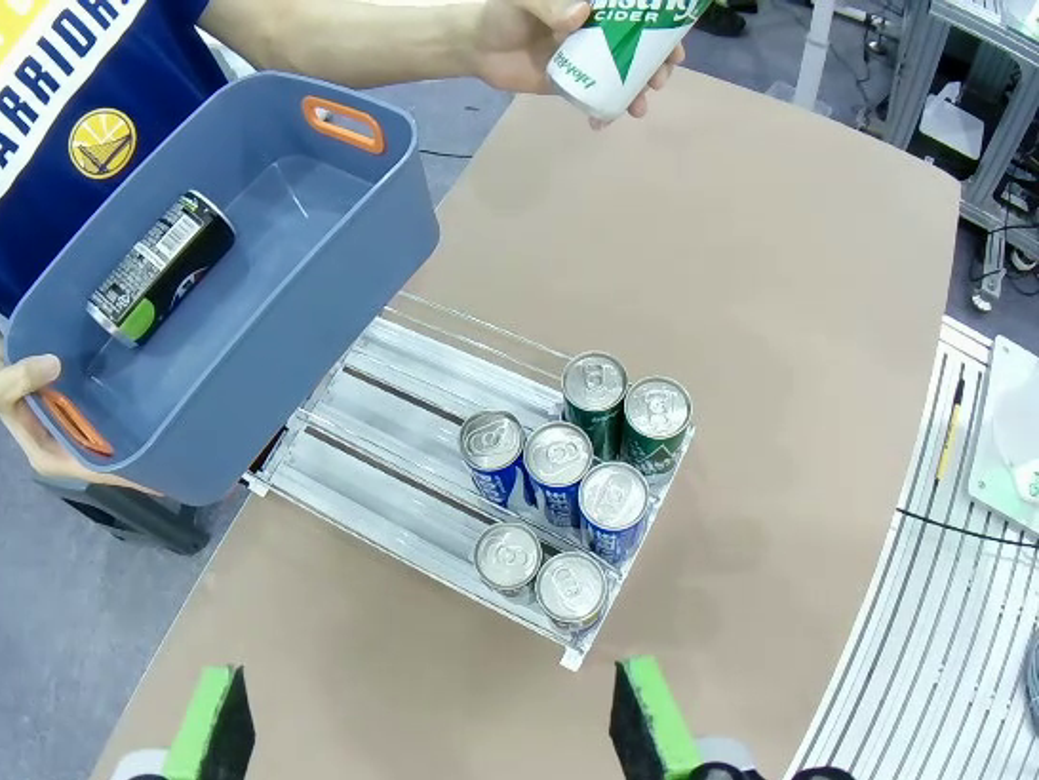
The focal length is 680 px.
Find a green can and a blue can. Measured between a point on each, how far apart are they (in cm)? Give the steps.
Green can: at (592, 379), depth ≈ 51.6 cm
Blue can: at (613, 493), depth ≈ 48.2 cm
Gap in the image plane ≈ 8.7 cm
Depth gap = 51.6 - 48.2 = 3.4 cm
Total distance = √(gap in the image plane² + depth gap²) = √(8.7² + 3.4²) = 9.3 cm
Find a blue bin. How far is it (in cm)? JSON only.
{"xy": [326, 198], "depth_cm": 48.7}
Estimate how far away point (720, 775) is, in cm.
9.5
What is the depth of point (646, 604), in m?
0.588
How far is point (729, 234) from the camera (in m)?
0.688
